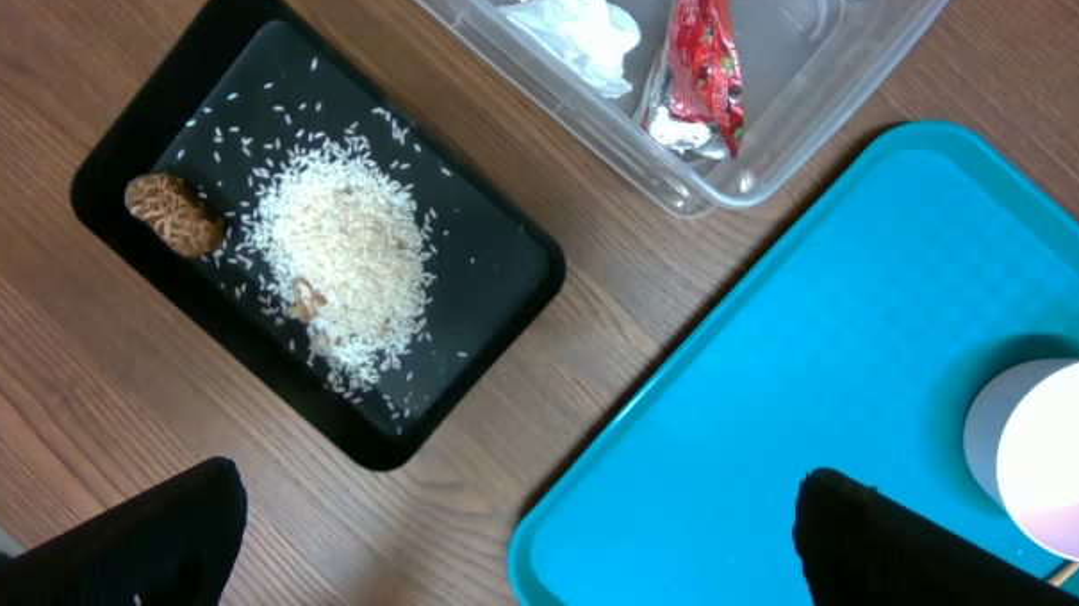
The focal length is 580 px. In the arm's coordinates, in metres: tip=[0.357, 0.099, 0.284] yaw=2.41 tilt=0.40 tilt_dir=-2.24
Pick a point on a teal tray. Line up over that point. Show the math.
Teal tray: pixel (919, 287)
Going straight down, the gripper lands at: (532, 313)
Gap right in the picture: about 0.251 m
Gap up in the picture: about 0.020 m
Picture right, in the arm's axes = (cos(yaw), sin(yaw)) = (cos(2.41), sin(2.41)) = (-0.744, 0.668)
Picture up, in the arm's axes = (-sin(yaw), cos(yaw)) = (-0.668, -0.744)
Move = gap right * picture right + gap up * picture up = 0.251 * (-0.744, 0.668) + 0.020 * (-0.668, -0.744) = (-0.200, 0.153) m
Goal = tip + move = (0.357, 0.099) + (-0.200, 0.153) = (0.157, 0.252) m
Length of the move = sqrt((-0.200)^2 + 0.153^2) = 0.252 m
Lined up before the move (within 0.02 m)? 0.252 >= 0.02, so no
